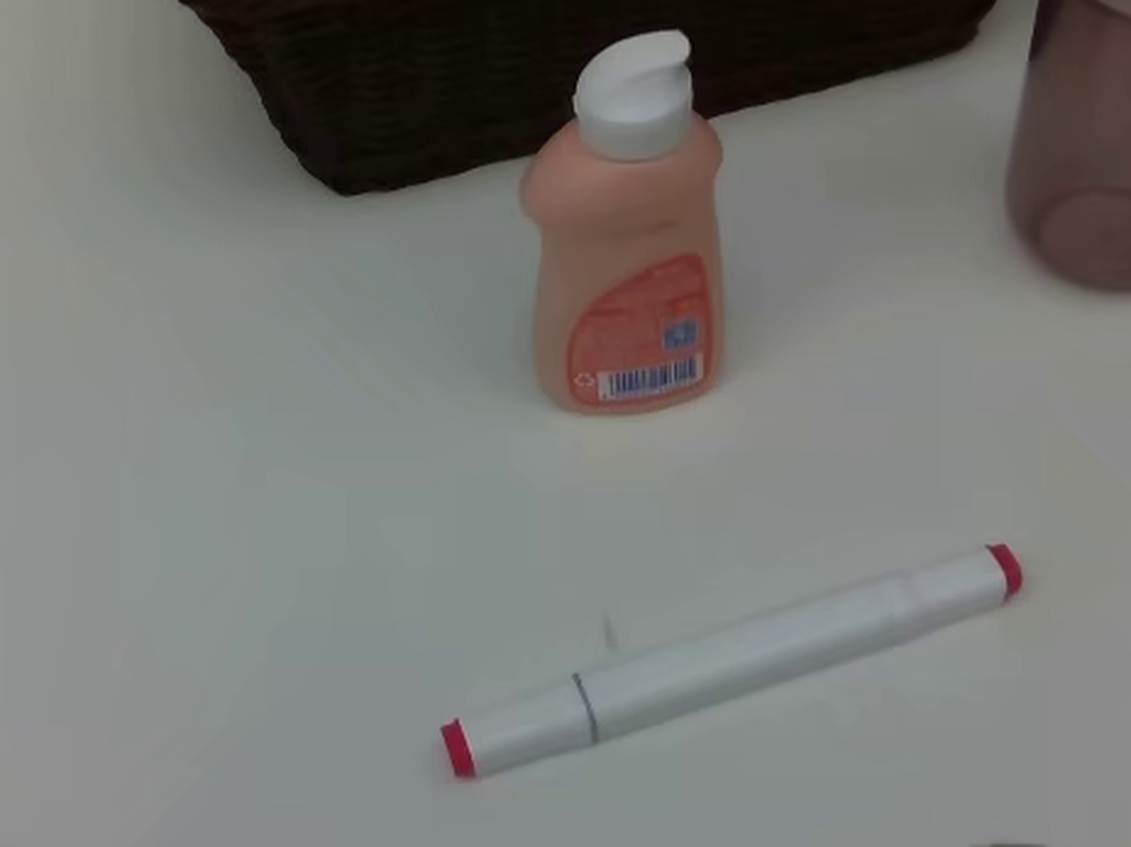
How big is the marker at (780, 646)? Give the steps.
True size ≈ 15.7 cm
Edge pixels: (447, 751), (1023, 571)
Apparent size = √((1023 − 447)² + (751 − 571)²) = 603 px
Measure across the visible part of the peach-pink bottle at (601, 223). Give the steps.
True size ≈ 4.9 cm
Edge pixels: (536, 223), (716, 223)
Apparent size = 716 − 536 = 180 px
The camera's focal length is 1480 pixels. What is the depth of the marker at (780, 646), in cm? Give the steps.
Depth = focal length × true size / apparent size = 1480 × 15.7 / 603 = 38.5 cm
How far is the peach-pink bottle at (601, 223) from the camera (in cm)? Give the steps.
Depth = focal length × true size / apparent size = 1480 × 4.9 / 180 = 40.3 cm
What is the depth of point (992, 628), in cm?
39.2
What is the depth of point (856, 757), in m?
0.38
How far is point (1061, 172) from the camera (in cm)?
42.8
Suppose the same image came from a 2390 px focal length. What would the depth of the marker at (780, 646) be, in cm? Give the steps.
Depth = focal length × true size / apparent size = 2390 × 15.7 / 603 = 62.2 cm
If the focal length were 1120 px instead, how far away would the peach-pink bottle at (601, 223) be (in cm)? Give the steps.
Depth = focal length × true size / apparent size = 1120 × 4.9 / 180 = 30.5 cm
